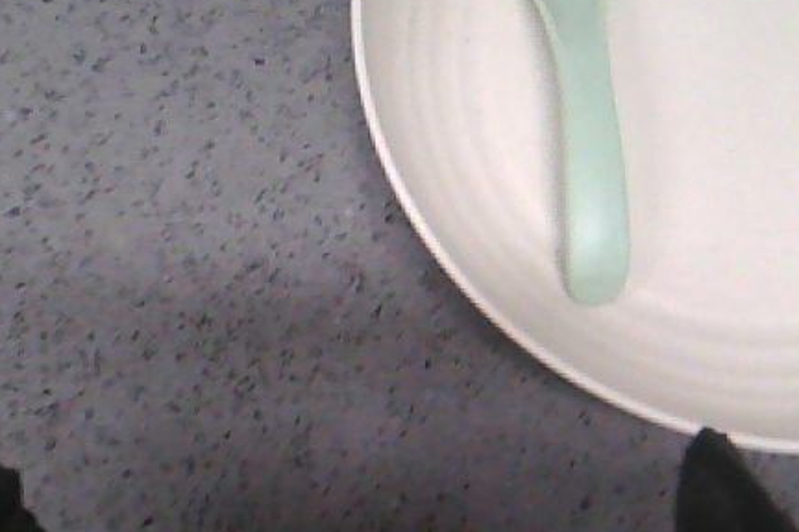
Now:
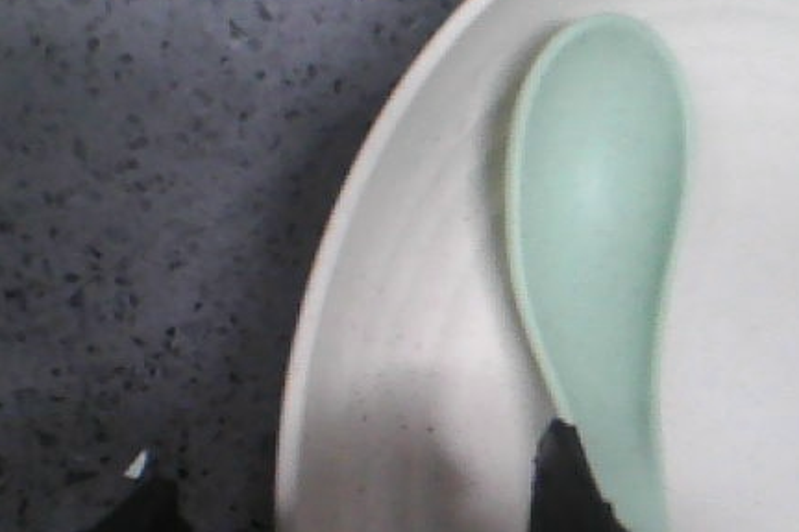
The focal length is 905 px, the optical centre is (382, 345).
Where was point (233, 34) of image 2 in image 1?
out of view
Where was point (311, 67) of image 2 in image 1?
out of view
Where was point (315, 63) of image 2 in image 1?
out of view
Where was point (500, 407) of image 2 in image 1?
[506, 27]
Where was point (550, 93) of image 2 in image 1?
out of view
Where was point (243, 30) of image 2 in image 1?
out of view
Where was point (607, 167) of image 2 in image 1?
out of view
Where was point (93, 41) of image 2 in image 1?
out of view
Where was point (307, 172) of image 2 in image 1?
out of view
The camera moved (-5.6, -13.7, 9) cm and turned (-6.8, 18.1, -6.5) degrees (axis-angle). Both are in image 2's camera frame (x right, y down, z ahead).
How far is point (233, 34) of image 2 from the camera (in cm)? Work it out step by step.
Same point in image 1: out of view, so can't triangulate
Estimated depth ≈ 15.7 cm
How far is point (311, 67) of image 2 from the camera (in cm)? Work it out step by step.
Same point in image 1: out of view, so can't triangulate
Estimated depth ≈ 16.1 cm
